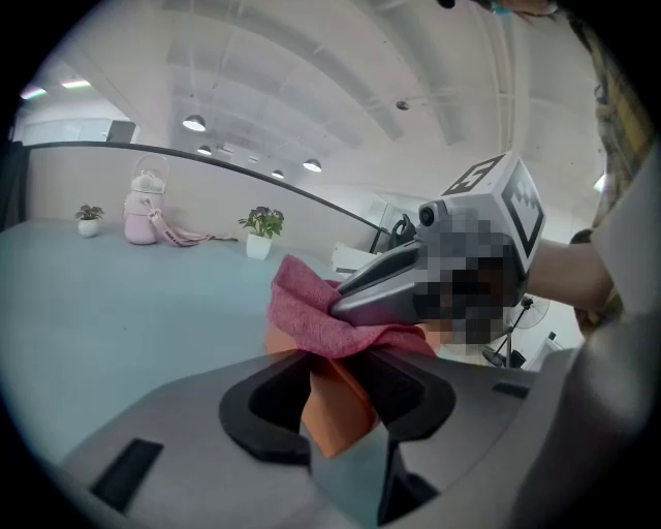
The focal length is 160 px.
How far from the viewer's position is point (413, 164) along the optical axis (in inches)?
112.27

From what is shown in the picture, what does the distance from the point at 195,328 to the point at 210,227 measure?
44.4 cm

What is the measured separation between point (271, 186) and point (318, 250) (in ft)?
1.24

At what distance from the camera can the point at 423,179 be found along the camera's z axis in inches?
107.52

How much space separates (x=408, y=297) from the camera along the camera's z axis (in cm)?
8.8

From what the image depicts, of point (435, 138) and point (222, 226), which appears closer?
point (222, 226)

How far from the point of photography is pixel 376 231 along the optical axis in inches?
41.03

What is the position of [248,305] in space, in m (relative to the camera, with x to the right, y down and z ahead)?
(-0.135, 0.063, 0.230)

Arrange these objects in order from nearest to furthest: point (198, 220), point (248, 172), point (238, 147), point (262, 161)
point (198, 220) < point (248, 172) < point (238, 147) < point (262, 161)

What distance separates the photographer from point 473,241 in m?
0.08

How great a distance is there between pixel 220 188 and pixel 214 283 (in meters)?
0.38

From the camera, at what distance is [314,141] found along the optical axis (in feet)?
12.64

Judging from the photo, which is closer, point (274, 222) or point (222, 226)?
point (274, 222)

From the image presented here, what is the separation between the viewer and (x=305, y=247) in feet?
2.39

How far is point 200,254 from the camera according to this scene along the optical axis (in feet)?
1.04

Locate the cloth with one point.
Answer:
(304,306)

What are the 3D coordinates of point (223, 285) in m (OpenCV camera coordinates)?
(-0.197, 0.036, 0.249)

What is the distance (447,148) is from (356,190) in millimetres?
2423
